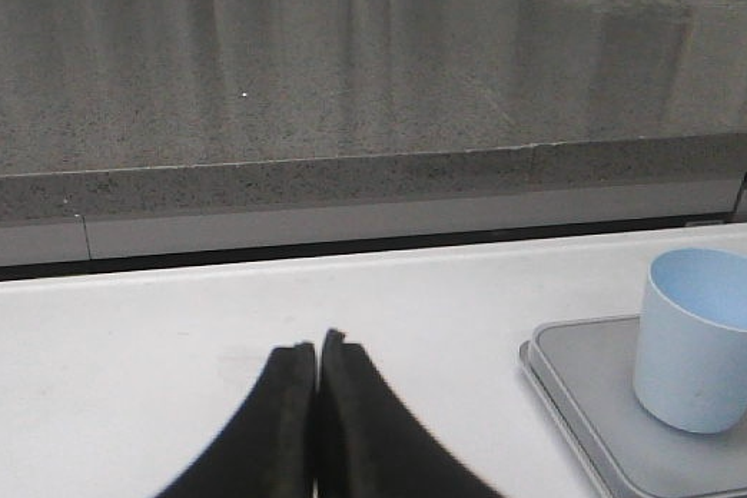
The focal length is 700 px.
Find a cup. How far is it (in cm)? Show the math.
Location: (704, 345)
Edge pixels: (697, 431), (714, 250)
Span in the image = sqrt((714 - 697)^2 + (431 - 250)^2) = 182 px
Actual span: about 10.0 cm
Depth = focal length * actual span / span in the image = 700 * 10.0 / 182 = 38.5 cm
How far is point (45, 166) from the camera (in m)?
0.55
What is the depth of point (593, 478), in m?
0.39
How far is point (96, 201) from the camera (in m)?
0.55
